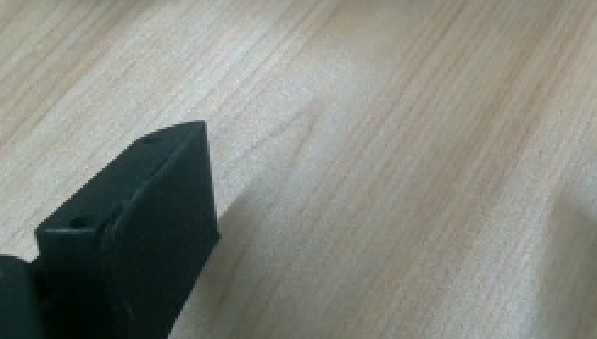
Does the spot at pixel [505, 323] fall at a range of less than 200mm from the camera? Write 1 for yes and 0 for no.

1

Tell me the distance from the viewpoint to the spot at pixel [293, 174].

About 116mm

What distance separates the spot at pixel [293, 174] from the spot at pixel [505, 323]?

About 53mm

